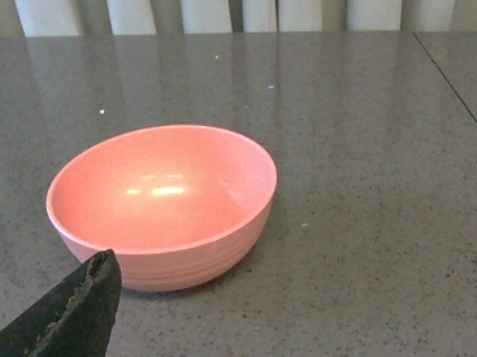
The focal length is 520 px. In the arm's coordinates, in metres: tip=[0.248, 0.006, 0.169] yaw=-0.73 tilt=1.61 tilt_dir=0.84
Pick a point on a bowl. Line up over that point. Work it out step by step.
Bowl: at (176, 197)
Going straight down, the gripper lands: below the image
Offset right in the image ≈ -0.083 m
Offset up in the image ≈ 0.236 m
Image right, in the arm's axes = (cos(yaw), sin(yaw)) = (cos(-0.73), sin(-0.73)) = (0.745, -0.667)
Image up, in the arm's axes = (-sin(yaw), cos(yaw)) = (0.667, 0.745)
Move = offset right × image right + offset up × image up = -0.083 × (0.745, -0.667) + 0.236 × (0.667, 0.745) = (0.096, 0.231) m
Target = tip + move = (0.248, 0.006) + (0.096, 0.231) = (0.344, 0.237) m
Distance to move = √(0.096² + 0.231²) = 0.250 m
Already lined up (within 0.02 m)? 0.250 ≥ 0.02, so no
